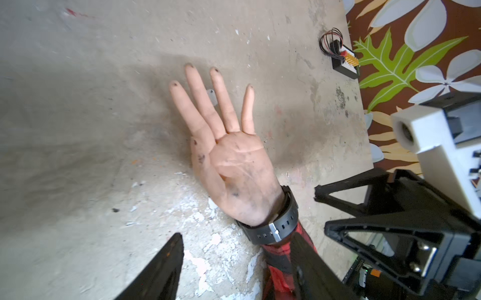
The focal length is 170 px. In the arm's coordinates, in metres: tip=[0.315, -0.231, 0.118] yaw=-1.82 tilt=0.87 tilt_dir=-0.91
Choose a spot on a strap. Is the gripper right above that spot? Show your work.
Strap: at (271, 230)
Going straight down, the gripper lands at: (180, 213)
Offset right in the picture ≈ 0.075 m
Offset up in the picture ≈ -0.016 m
Picture right, in the arm's axes = (cos(yaw), sin(yaw)) = (cos(-1.82), sin(-1.82)) = (-0.247, -0.969)
Picture up, in the arm's axes = (-sin(yaw), cos(yaw)) = (0.969, -0.247)
Move = offset right × picture right + offset up × picture up = 0.075 × (-0.247, -0.969) + (-0.016) × (0.969, -0.247) = (-0.034, -0.069) m
Goal = tip + move = (0.315, -0.231) + (-0.034, -0.069) = (0.281, -0.300) m
Length of the move = √((-0.034)² + (-0.069)²) = 0.077 m
Lined up (within 0.02 m)? 0.077 ≥ 0.02, so no
